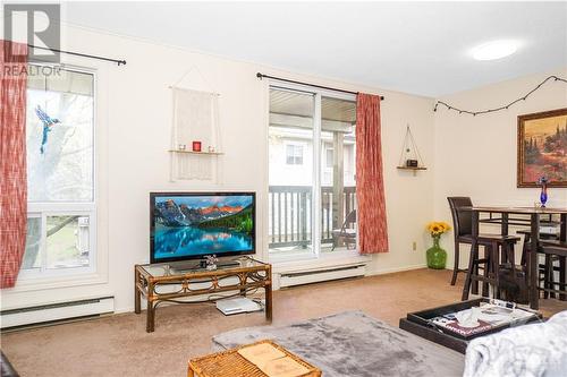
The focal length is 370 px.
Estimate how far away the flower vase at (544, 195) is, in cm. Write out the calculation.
Edge pixels: (543, 185), (543, 207)
Physical size: about 23.0 cm
Apparent size = 207 - 185 = 22 px
Depth = focal length * physical size / apparent size = 370 * 23.0 / 22 = 386.8 cm
